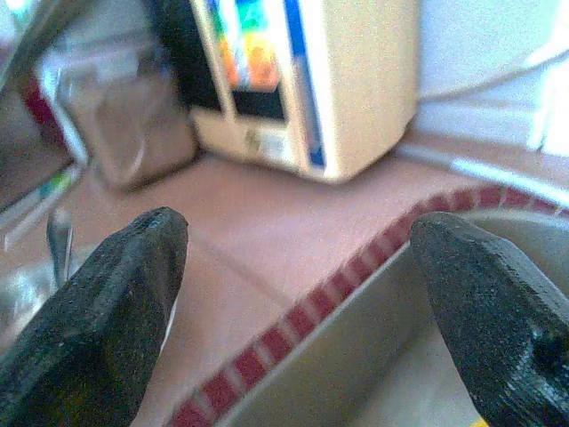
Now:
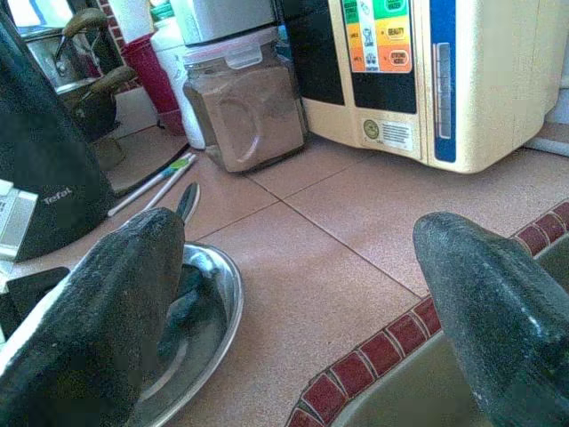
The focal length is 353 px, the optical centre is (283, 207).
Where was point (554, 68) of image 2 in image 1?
[405, 84]
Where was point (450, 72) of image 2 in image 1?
[309, 87]
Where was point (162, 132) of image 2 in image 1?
[41, 147]
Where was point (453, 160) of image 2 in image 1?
[324, 169]
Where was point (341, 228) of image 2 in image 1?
[223, 241]
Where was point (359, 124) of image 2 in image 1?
[241, 137]
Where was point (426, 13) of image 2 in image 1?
[282, 32]
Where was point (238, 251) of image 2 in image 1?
hidden
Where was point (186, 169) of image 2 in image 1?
[67, 187]
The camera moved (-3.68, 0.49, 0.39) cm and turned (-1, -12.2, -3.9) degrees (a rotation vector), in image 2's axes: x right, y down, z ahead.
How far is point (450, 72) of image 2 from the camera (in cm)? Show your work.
Same point in image 1: (309, 87)
Lens distortion: small
Without the rotation = (309, 87) rotated by (1, 12.2, 3.9) degrees = (396, 80)
Disparity in x = 396 - 450 = -54 px
Pixels from centre = 396 - 283 = 113 px
Depth = (focal length * move right - pixels from centre * move ahead) / disparity = (353 * (-3.68) - 113 * 0.39) / (-54) = (-1299.04 - 44.07) / (-54) = -1343.11 / (-54) = 24.9 cm
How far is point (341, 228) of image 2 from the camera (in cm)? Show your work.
Same point in image 1: (223, 241)
Lens distortion: small
Without the rotation = (223, 241) rotated by (1, 12.2, 3.9) degrees = (297, 233)
Disparity in x = 297 - 341 = -44 px
Pixels from centre = 297 - 283 = 14 px
Depth = (focal length * move right - pixels from centre * move ahead) / disparity = (353 * (-3.68) - 14 * 0.39) / (-44) = (-1299.04 - 5.46) / (-44) = -1304.5 / (-44) = 29.6 cm
